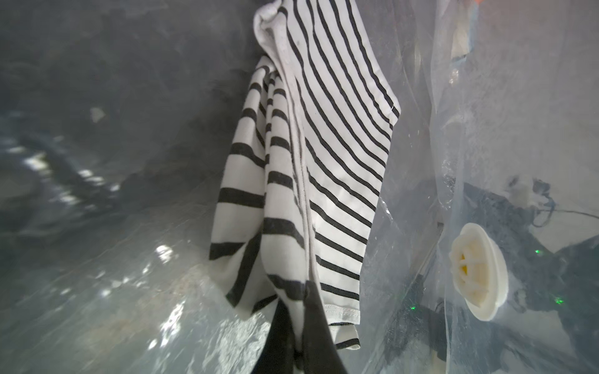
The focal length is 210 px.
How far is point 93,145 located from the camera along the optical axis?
94 mm

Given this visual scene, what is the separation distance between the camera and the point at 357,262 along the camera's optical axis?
0.694 ft

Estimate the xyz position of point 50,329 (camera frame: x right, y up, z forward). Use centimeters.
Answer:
(-10.8, -6.0, 9.1)

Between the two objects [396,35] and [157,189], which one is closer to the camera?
[157,189]

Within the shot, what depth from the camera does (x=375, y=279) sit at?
31.9cm

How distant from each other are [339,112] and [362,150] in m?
0.05

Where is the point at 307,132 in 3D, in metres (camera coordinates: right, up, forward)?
(0.007, 0.035, 0.158)

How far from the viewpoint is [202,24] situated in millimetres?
118

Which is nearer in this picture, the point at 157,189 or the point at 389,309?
the point at 157,189

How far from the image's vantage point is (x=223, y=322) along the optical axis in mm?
150

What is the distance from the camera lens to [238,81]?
136mm

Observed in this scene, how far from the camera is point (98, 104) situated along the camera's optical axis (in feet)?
0.31

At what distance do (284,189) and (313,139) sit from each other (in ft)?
0.28

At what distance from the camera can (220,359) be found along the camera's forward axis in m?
0.15

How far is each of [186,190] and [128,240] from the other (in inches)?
1.39

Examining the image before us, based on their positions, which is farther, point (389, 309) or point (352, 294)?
point (389, 309)

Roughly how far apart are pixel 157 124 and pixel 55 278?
7.7 cm
